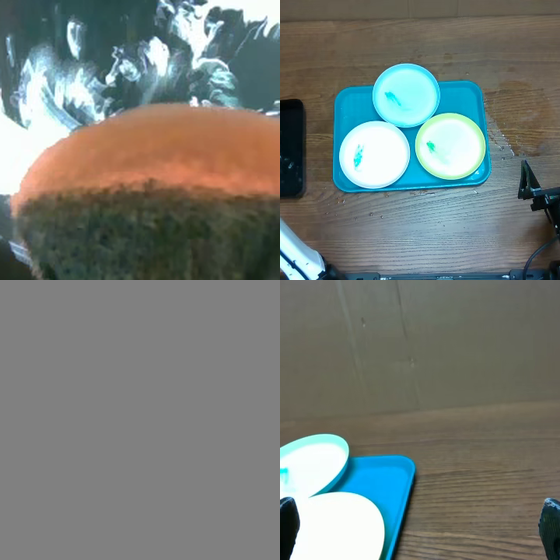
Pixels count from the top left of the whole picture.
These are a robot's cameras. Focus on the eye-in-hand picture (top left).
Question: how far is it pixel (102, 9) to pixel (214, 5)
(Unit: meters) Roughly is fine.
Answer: approx 0.05 meters

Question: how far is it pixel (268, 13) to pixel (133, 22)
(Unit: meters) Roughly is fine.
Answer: approx 0.06 meters

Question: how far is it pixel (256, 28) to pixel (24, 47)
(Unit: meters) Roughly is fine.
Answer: approx 0.10 meters

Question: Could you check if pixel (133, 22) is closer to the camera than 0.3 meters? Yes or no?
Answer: Yes.

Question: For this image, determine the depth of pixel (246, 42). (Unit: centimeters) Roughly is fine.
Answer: 20 centimeters, roughly.

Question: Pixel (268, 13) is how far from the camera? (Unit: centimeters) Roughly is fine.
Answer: Somewhere near 20 centimeters.

